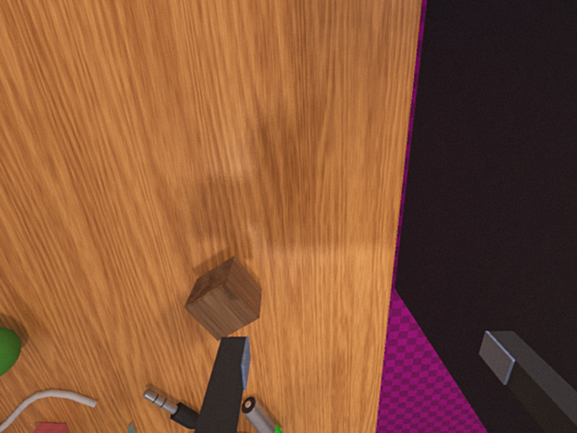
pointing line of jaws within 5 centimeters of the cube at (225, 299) No.
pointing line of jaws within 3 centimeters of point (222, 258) No.
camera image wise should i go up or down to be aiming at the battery Down.
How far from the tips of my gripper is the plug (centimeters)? 18 centimeters.
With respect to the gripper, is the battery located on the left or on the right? Left.
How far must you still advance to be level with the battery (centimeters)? 5 centimeters.
